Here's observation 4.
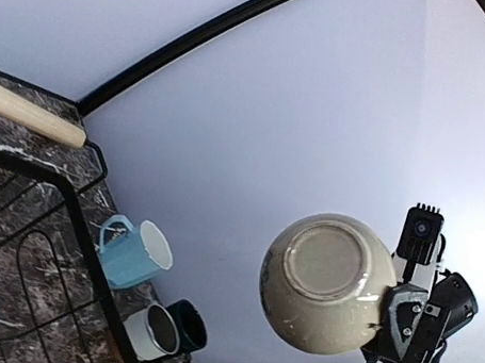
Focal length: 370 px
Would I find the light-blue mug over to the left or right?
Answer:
left
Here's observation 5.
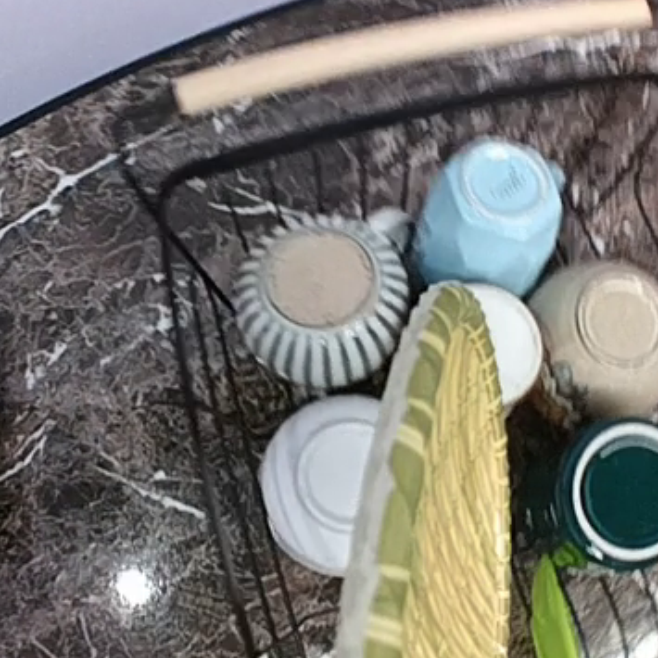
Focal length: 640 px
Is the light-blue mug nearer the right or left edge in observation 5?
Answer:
right
